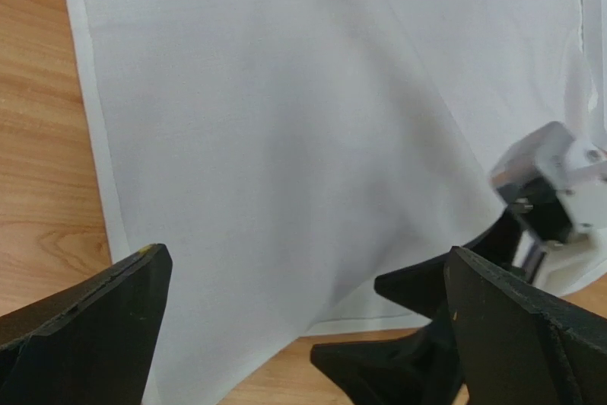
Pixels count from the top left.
Approach-axis distance from fingertips to the cloth at pixel (x=324, y=57), please. Give it in m.
~0.224 metres.
